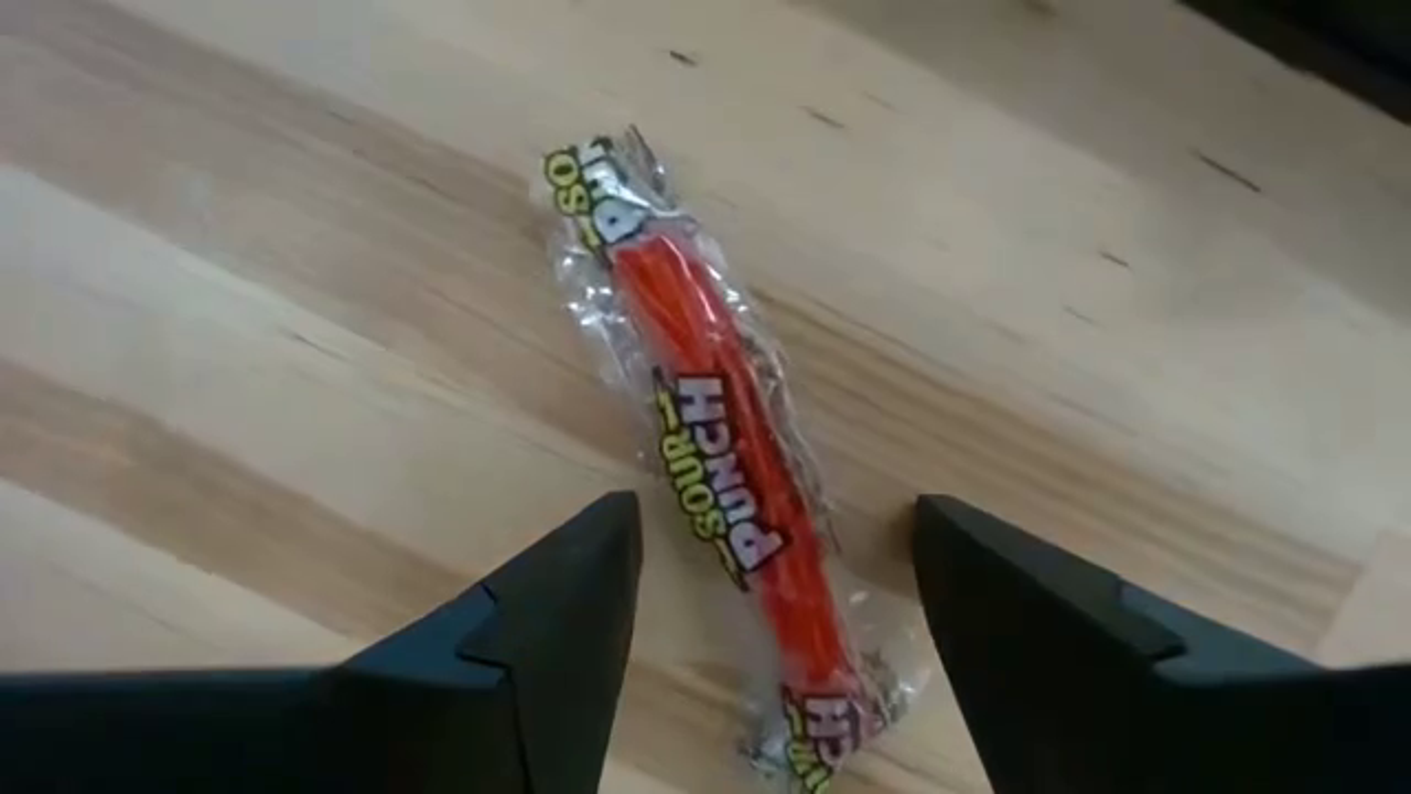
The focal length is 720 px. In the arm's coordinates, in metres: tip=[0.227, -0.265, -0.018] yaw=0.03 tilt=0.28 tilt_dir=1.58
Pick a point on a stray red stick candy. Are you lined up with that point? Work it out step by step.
Stray red stick candy: at (728, 477)
Where the gripper would land: (789, 518)
Error right in the picture ≈ -0.010 m
Error up in the picture ≈ 0.009 m
Picture right, in the arm's axes = (cos(yaw), sin(yaw)) = (cos(0.03), sin(0.03)) = (1.000, 0.030)
Picture up, in the arm's axes = (-sin(yaw), cos(yaw)) = (-0.030, 1.000)
Move = error right × picture right + error up × picture up = -0.010 × (1.000, 0.030) + 0.009 × (-0.030, 1.000) = (-0.010, 0.009) m
Target = tip + move = (0.227, -0.265) + (-0.010, 0.009) = (0.217, -0.256) m
Length of the move = √((-0.010)² + 0.009²) = 0.013 m
Lined up (within 0.02 m)? 0.013 < 0.02, so yes
